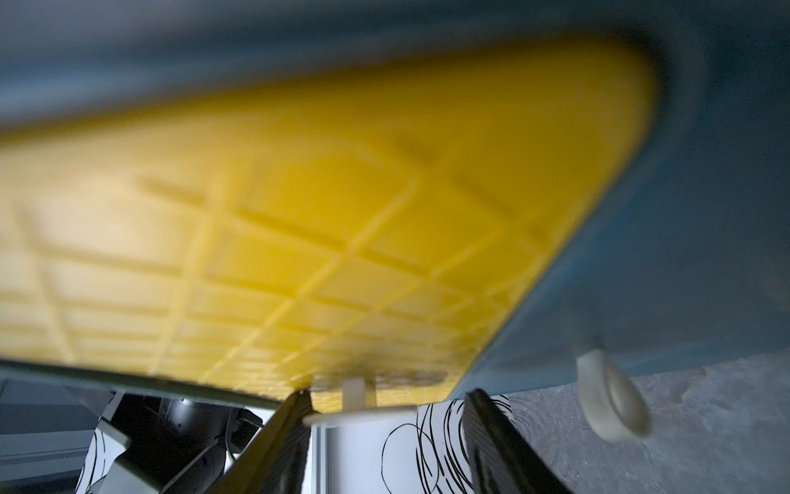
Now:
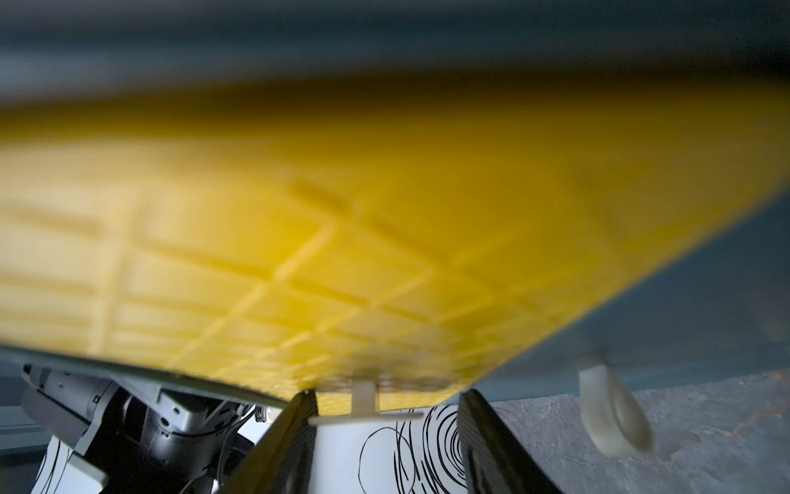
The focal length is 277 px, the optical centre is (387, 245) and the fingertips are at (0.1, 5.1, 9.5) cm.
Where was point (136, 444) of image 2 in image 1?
[154, 413]
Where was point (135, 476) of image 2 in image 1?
[152, 444]
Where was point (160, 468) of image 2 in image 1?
[177, 433]
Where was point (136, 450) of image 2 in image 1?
[154, 418]
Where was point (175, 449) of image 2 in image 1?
[191, 413]
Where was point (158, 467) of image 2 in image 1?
[175, 432]
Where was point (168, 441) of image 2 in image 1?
[184, 405]
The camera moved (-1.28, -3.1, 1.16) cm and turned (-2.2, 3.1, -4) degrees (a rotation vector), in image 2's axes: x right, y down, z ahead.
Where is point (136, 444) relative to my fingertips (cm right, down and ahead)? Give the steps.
Match in image 1: (154, 413)
Lens distortion: small
With the camera's turn undone = (154, 413) rotated by (2.2, -3.1, 4) degrees = (121, 389)
Shift in y = 389 - 444 = -55 px
Pixels from centre = 389 - 245 = 144 px
Depth = (focal length × move down - pixels from centre × move ahead) / shift = (277 × (-3.1) - 144 × 1.16) / (-55) = (-858.7 - 167.04) / (-55) = -1025.74 / (-55) = 18.6 cm
Right of the camera ≈ -16.9 cm
Down from the camera ≈ 12.5 cm
From the fingertips = (right, down, depth) - fingertips = (-16.9, 12.5, 18.6) - (0.1, 5.1, 9.5) = (-17.0, 7.4, 9.1) cm
Between the fingers? no
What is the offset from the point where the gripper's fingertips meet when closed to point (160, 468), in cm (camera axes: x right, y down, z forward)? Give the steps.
Match in image 1: (177, 433)
Lens distortion: small
With the camera's turn undone = (177, 433) rotated by (2.2, -3.1, 4) degrees = (145, 410)
Shift in y = 410 - 468 = -58 px
Pixels from centre = 410 - 245 = 165 px
Depth = (focal length × move down - pixels from centre × move ahead) / shift = (277 × (-3.1) - 165 × 1.16) / (-58) = (-858.7 - 191.4) / (-58) = -1050.1 / (-58) = 18.1 cm
Right of the camera ≈ -14.9 cm
Down from the camera ≈ 13.6 cm
From the fingertips = (right, down, depth) - fingertips = (-14.9, 13.6, 18.1) - (0.1, 5.1, 9.5) = (-15.0, 8.5, 8.6) cm
Between the fingers? no
